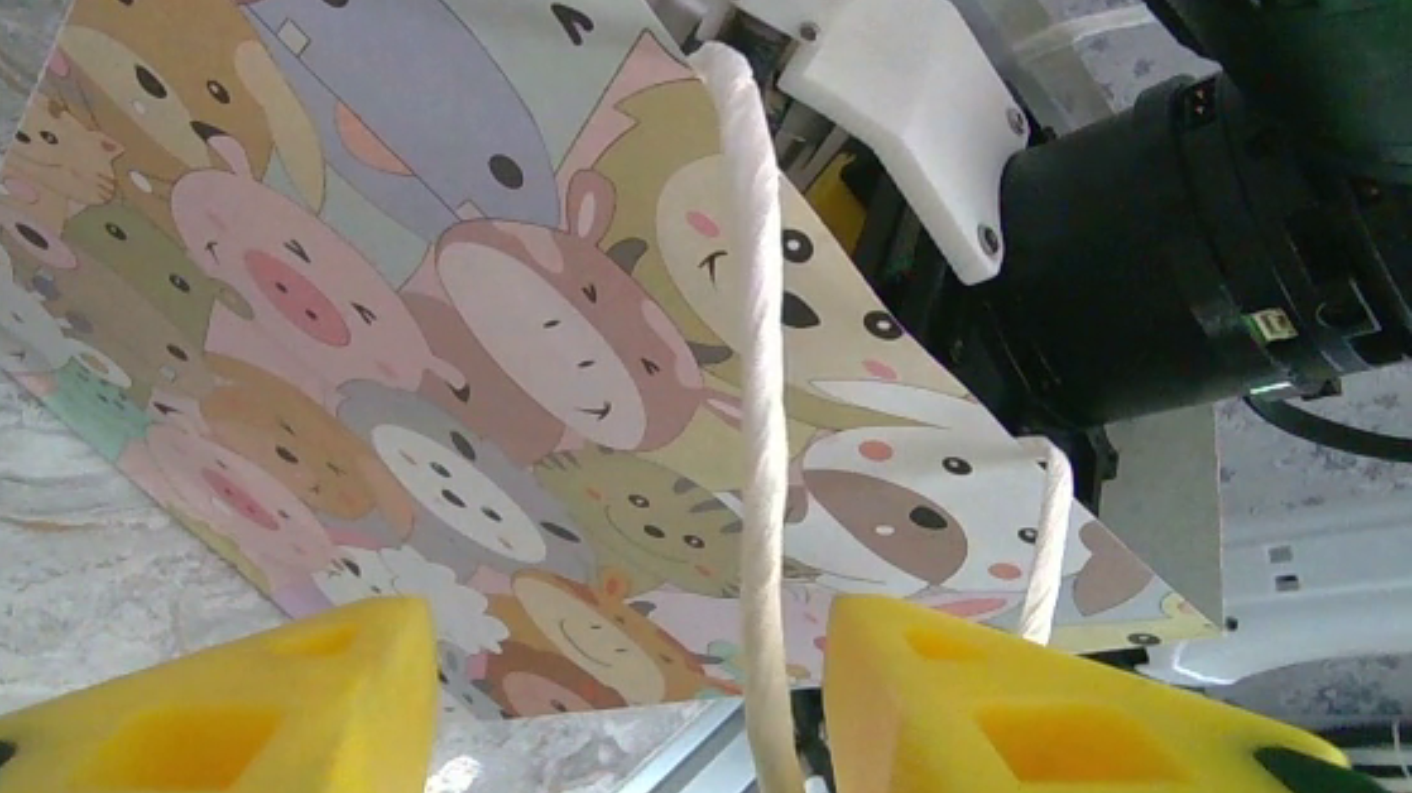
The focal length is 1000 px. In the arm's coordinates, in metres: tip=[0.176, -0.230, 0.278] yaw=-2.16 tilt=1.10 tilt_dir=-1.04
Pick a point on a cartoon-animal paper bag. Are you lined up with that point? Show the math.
Cartoon-animal paper bag: at (428, 301)
Where the gripper would land, going straight down: (19, 739)
Gap right in the picture ~ 0.016 m
Gap up in the picture ~ 0.071 m
Picture right, in the arm's axes = (cos(yaw), sin(yaw)) = (cos(-2.16), sin(-2.16)) = (-0.556, -0.831)
Picture up, in the arm's axes = (-sin(yaw), cos(yaw)) = (0.831, -0.556)
Move = gap right * picture right + gap up * picture up = 0.016 * (-0.556, -0.831) + 0.071 * (0.831, -0.556) = (0.050, -0.053) m
Goal = tip + move = (0.176, -0.230) + (0.050, -0.053) = (0.226, -0.283) m
Length of the move = sqrt(0.050**2 + (-0.053)**2) = 0.073 m
Lined up (within 0.02 m)? 0.073 >= 0.02, so no
